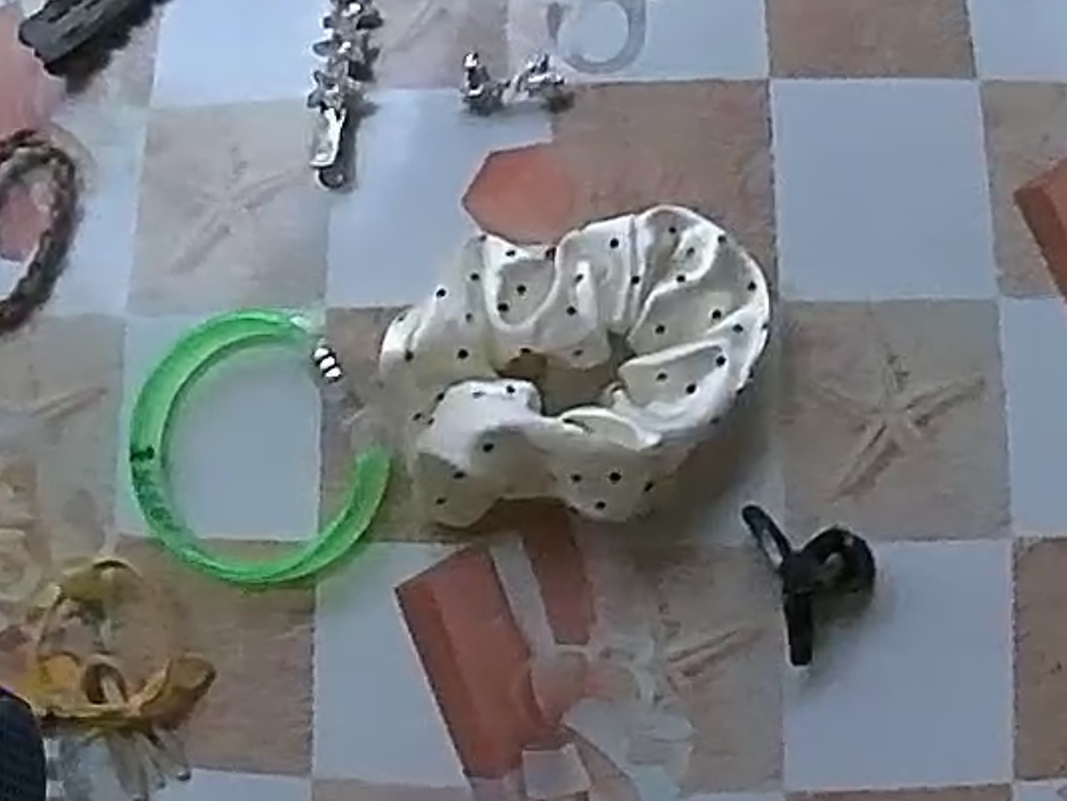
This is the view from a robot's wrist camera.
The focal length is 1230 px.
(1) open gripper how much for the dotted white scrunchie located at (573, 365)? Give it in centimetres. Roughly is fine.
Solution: approx. 10cm
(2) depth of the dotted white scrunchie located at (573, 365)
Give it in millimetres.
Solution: approx. 319mm
